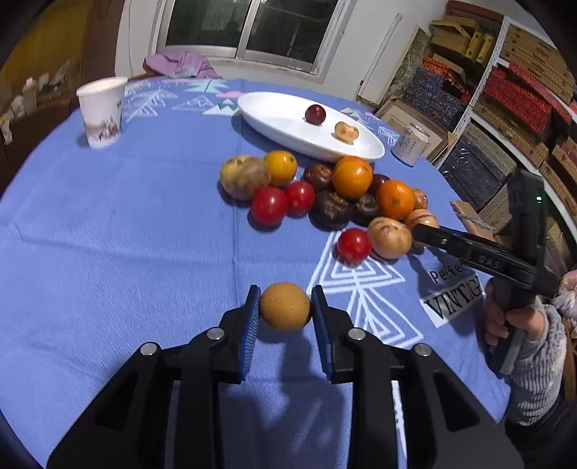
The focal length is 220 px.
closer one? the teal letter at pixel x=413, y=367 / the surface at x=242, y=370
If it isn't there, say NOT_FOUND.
NOT_FOUND
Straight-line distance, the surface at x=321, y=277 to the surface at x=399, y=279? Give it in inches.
3.4 inches.
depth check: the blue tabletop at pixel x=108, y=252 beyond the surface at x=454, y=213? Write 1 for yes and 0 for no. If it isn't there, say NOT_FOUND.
0
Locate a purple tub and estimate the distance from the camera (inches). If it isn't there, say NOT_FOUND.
NOT_FOUND
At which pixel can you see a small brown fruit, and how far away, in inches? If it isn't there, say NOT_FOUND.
x=285, y=306, 4.0 inches
